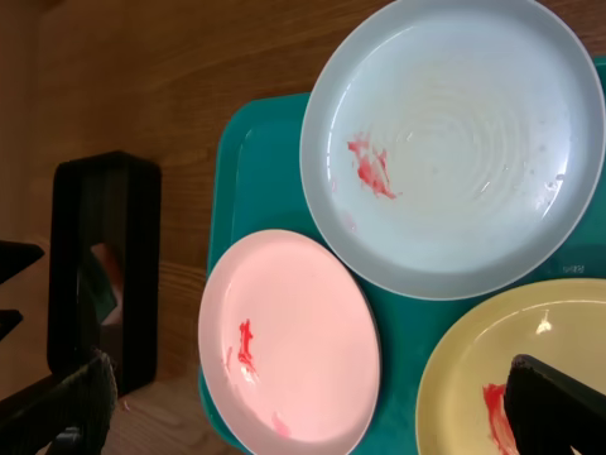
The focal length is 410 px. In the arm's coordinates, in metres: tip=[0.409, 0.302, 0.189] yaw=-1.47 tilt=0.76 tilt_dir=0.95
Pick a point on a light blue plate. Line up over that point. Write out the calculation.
Light blue plate: pixel (462, 139)
Where the gripper would land: (481, 299)
Gap right in the image ≈ -0.012 m
Gap up in the image ≈ 0.097 m
Image right, in the arm's axes = (cos(yaw), sin(yaw)) = (cos(-1.47), sin(-1.47)) = (0.101, -0.995)
Image up, in the arm's axes = (-sin(yaw), cos(yaw)) = (0.995, 0.101)
Move = gap right × image right + gap up × image up = -0.012 × (0.101, -0.995) + 0.097 × (0.995, 0.101) = (0.095, 0.022) m
Target = tip + move = (0.409, 0.302) + (0.095, 0.022) = (0.504, 0.324) m
Length of the move = √(0.095² + 0.022²) = 0.098 m
Already lined up (within 0.02 m)? 0.098 ≥ 0.02, so no
